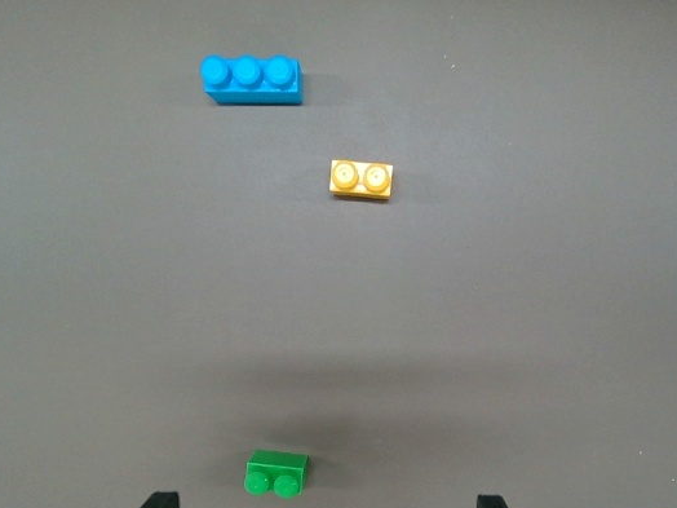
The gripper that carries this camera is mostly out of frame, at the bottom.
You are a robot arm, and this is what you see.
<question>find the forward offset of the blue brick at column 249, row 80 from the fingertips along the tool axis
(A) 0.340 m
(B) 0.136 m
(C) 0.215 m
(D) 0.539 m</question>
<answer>A</answer>
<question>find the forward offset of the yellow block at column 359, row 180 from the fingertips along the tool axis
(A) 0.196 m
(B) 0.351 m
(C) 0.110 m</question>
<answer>B</answer>
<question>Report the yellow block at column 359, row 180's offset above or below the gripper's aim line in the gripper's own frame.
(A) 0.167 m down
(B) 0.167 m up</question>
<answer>B</answer>
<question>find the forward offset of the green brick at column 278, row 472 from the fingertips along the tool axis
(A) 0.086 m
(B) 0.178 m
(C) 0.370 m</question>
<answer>C</answer>
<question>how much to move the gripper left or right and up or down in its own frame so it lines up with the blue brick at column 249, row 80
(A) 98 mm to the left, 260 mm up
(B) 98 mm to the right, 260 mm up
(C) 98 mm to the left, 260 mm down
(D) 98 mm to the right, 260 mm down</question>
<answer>A</answer>
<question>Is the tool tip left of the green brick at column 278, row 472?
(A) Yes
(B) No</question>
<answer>B</answer>
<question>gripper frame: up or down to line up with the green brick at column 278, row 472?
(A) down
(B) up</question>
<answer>A</answer>
